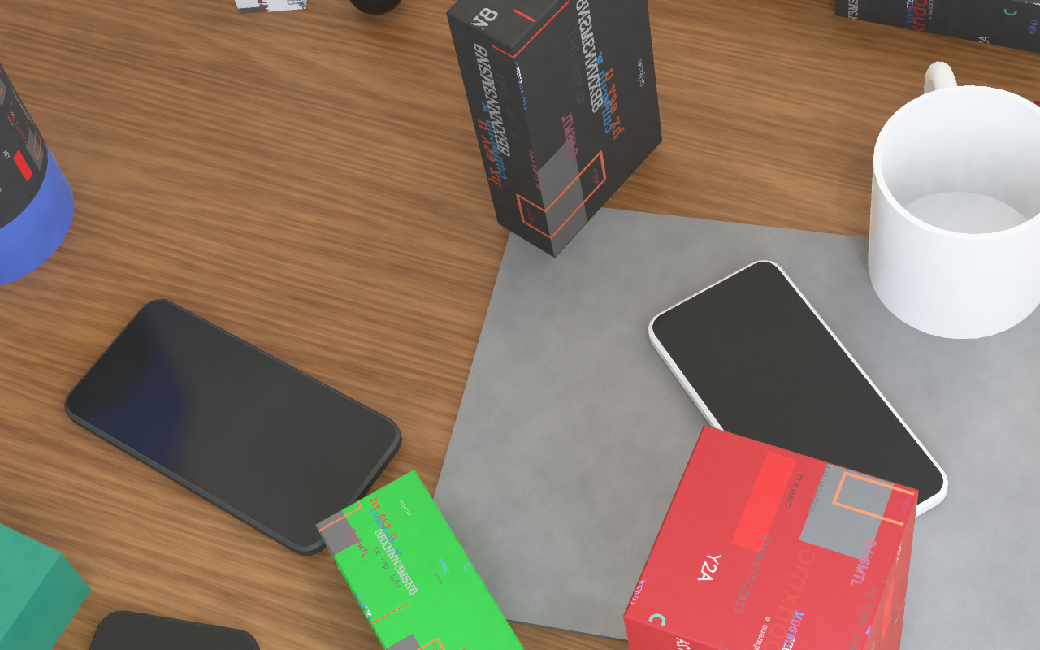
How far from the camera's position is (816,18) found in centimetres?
95.0

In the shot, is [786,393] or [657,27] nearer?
[786,393]

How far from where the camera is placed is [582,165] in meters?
0.858

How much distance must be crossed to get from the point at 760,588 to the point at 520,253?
1.185 ft

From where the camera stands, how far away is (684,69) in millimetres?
943

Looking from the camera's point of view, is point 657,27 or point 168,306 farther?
point 657,27

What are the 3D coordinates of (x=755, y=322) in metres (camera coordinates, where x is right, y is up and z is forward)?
(0.111, 0.001, 0.841)

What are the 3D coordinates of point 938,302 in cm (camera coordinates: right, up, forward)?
(19.0, 1.0, 81.0)

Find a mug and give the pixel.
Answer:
[958,188]

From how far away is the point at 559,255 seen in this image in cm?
88.7

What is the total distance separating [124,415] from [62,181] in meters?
0.147

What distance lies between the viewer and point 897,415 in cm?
80.5

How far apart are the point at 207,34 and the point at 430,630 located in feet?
1.351

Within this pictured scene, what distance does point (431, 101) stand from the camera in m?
0.955

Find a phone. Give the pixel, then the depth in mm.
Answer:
(233, 424), 852 mm

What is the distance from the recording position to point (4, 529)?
80.2 cm

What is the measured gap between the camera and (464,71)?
0.800 meters

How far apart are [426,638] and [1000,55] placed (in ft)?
1.414

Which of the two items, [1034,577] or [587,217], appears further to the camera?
[587,217]
